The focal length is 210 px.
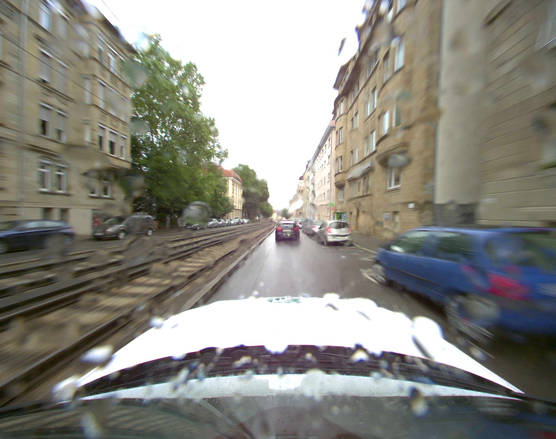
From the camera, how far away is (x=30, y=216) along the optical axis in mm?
13209

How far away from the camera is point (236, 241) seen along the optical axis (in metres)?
14.6

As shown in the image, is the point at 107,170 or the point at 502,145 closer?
the point at 502,145

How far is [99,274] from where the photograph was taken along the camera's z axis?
5.19 m

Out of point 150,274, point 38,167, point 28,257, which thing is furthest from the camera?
point 38,167

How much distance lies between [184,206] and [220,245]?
15072 millimetres

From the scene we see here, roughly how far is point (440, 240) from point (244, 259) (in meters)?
5.94

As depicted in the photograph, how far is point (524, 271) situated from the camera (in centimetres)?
236

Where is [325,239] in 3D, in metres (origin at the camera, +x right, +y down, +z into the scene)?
(2.58, 1.20, 12.22)

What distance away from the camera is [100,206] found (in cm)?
1824

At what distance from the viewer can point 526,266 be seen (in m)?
2.37

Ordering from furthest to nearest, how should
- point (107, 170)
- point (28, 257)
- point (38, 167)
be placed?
1. point (107, 170)
2. point (38, 167)
3. point (28, 257)

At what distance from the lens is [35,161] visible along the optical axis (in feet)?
43.9

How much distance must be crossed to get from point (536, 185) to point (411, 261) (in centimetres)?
517

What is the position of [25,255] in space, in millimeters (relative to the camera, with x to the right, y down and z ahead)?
(-10142, 1461, 8231)

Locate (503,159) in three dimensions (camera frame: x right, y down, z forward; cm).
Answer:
(685, -180, 643)

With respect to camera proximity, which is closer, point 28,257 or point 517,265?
point 517,265

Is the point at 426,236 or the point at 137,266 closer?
the point at 426,236

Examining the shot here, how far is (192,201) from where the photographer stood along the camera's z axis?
24.3 metres

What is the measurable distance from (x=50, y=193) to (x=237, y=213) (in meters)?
57.1

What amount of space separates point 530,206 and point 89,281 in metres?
11.3

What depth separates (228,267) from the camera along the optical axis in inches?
247

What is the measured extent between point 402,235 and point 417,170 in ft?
27.0
